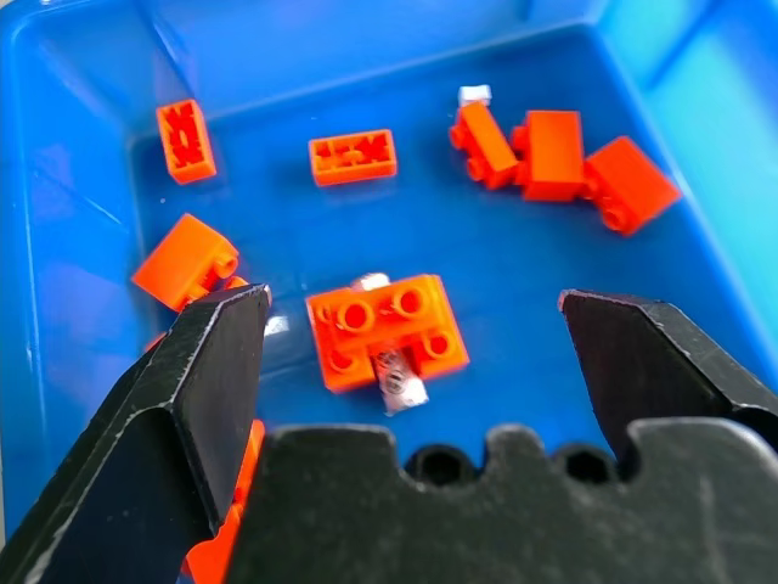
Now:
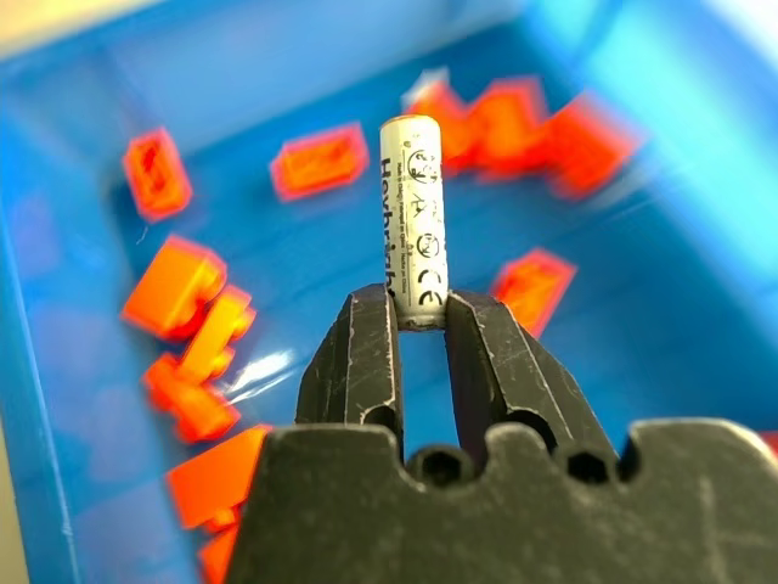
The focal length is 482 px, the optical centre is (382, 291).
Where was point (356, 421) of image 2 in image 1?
on the gripper
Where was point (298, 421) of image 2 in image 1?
on the gripper
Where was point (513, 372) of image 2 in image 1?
on the gripper
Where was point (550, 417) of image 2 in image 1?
on the gripper
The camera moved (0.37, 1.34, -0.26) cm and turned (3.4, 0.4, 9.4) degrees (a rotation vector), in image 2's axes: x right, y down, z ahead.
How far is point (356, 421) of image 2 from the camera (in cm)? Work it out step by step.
Same point in image 1: it moves with the camera, so can't triangulate
Depth by eye ≈ 6.2 cm
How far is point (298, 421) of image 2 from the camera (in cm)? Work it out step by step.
Same point in image 1: it moves with the camera, so can't triangulate
Depth by eye ≈ 6.6 cm
